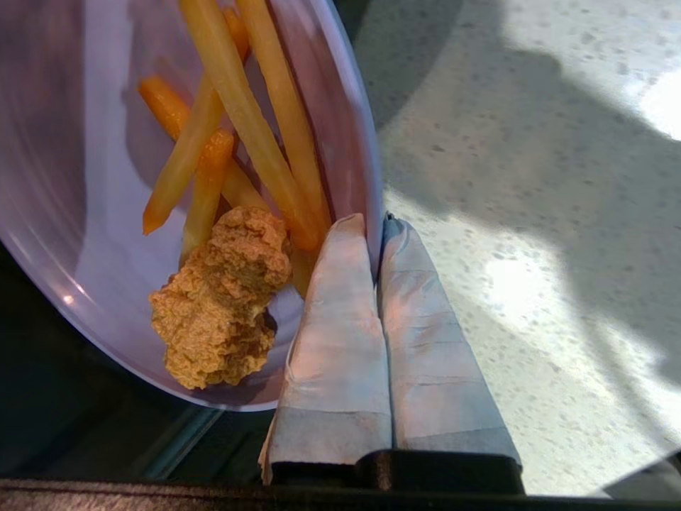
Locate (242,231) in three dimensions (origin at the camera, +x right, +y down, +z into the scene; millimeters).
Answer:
(-31, -7, 142)

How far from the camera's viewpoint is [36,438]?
9.09 inches

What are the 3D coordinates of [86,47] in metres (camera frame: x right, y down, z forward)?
(-0.099, -0.081, 0.175)

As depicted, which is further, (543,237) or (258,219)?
(543,237)

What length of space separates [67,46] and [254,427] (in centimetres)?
23.0

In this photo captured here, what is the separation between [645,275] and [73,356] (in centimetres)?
30.3

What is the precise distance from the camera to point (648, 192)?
0.188 meters

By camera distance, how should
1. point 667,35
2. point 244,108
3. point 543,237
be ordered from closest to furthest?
1. point 244,108
2. point 667,35
3. point 543,237

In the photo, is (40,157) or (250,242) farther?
(40,157)

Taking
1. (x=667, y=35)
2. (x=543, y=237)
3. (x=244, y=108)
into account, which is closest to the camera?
(x=244, y=108)

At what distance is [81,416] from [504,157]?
0.254 m

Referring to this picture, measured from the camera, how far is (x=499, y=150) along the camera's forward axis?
7.93 inches

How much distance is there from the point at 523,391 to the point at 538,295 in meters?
0.062

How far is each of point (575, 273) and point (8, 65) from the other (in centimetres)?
25.4

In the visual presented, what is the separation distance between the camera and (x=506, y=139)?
0.198 meters

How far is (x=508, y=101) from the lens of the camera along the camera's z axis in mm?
192

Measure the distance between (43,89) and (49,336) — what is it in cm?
15.6

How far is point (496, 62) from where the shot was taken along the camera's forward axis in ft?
0.611

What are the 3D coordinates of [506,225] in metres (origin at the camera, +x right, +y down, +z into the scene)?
(0.076, -0.014, 0.216)

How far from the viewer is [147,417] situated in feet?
0.858

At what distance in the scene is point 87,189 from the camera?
0.195m

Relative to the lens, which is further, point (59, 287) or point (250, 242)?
point (59, 287)

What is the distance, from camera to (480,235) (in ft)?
0.733
